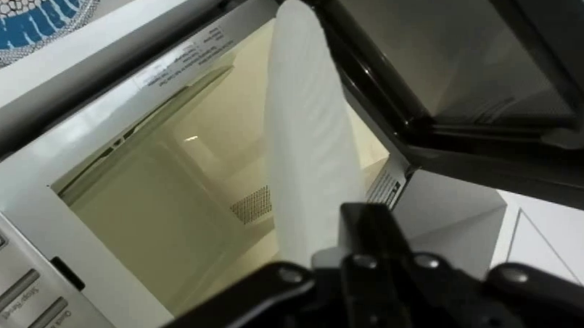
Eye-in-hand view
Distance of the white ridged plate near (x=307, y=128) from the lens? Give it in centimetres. 19.6 cm
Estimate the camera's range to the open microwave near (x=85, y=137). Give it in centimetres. 36.5 cm
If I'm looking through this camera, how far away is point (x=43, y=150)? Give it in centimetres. 33.9 cm
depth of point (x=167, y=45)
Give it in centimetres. 48.3 cm
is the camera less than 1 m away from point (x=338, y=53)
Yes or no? yes
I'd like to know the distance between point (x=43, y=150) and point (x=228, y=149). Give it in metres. 0.365 m
